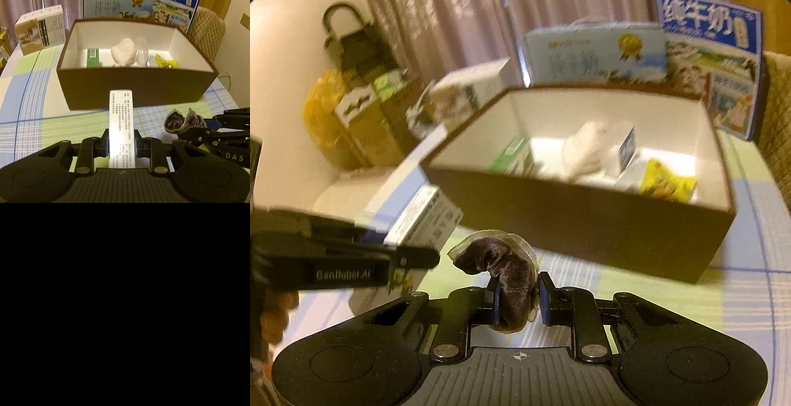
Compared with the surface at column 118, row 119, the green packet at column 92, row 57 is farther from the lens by 17.0cm.
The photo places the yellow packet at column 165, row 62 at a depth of 41.3cm.
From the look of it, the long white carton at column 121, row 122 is 13.8cm from the camera.
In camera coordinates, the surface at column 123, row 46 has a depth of 37.3cm.
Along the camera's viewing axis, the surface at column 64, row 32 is 39.6cm out.
